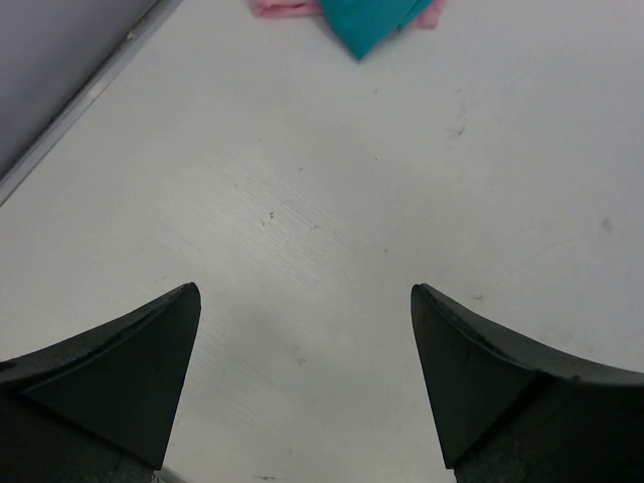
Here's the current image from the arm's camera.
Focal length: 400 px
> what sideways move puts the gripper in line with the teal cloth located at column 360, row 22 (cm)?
Right by 3.7 cm
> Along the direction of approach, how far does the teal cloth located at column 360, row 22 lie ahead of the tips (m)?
Approximately 0.297 m
